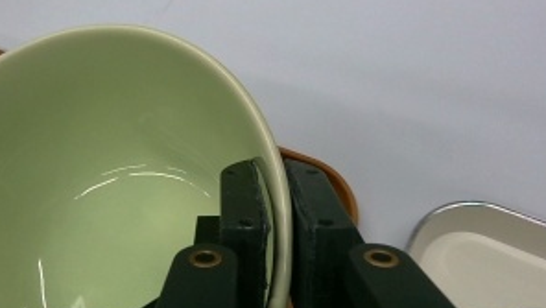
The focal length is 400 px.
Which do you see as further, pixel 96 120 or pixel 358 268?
pixel 96 120

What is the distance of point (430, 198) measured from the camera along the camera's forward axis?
20.9 centimetres

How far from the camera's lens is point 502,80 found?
0.797ft

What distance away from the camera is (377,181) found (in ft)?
0.711

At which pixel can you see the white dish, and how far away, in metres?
(526, 272), 0.183 metres

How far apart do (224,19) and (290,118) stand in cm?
10.9

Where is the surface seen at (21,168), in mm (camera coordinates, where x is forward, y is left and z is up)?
(154, 103, -6)

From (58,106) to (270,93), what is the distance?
138 millimetres

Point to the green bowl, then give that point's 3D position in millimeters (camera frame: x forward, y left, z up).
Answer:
[56,225], at (162, 93, -31)

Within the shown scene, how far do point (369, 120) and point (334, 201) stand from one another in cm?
16.0

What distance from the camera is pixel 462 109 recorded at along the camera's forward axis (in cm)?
23.5

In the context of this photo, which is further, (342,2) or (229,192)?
(342,2)

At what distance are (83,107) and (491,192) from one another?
194mm

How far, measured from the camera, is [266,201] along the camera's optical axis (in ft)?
0.296

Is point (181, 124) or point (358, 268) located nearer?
point (358, 268)

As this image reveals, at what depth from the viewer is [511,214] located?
180 mm

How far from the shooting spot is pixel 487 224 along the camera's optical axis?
0.187m

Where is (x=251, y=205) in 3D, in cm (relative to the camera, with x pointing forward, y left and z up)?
(8.3, 0.5, -1.1)

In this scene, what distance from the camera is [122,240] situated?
0.521 feet
